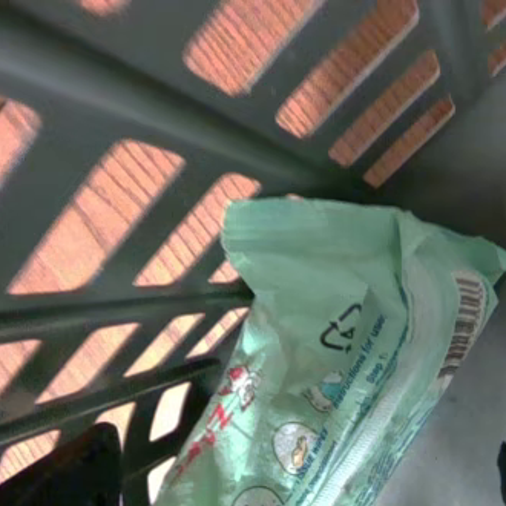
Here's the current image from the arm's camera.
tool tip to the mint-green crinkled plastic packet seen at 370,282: 3.5 cm
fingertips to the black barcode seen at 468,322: 4.9 cm
